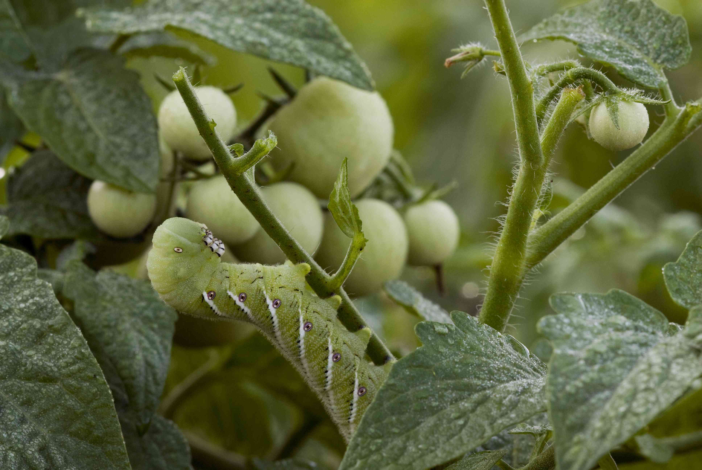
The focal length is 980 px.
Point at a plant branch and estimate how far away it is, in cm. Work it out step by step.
Position in the image: (270, 218)
Endpoints: (173, 74), (384, 363)
Apparent span = sqrt((384 - 173)**2 + (363 - 74)**2) = 358 px
Physical span ~ 6.7 cm
Depth = focal length * physical span / apparent span = 980 * 6.7 / 358 = 18.3 cm
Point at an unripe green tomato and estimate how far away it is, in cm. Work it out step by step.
Position in the image: (333, 135)
Endpoints: (278, 140), (393, 131)
Apparent span = sqrt((393 - 278)**2 + (140 - 131)**2) = 115 px
Physical span ~ 3.3 cm
Depth = focal length * physical span / apparent span = 980 * 3.3 / 115 = 28.1 cm
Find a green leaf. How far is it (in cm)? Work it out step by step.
Position in the image: (130, 358)
Endpoints: (101, 271), (167, 469)
Apparent span = sqrt((167 - 101)**2 + (469 - 271)**2) = 209 px
Physical span ~ 4.8 cm
Depth = focal length * physical span / apparent span = 980 * 4.8 / 209 = 22.5 cm
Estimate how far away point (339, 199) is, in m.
0.184
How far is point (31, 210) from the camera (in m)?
0.263
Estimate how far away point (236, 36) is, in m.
0.248
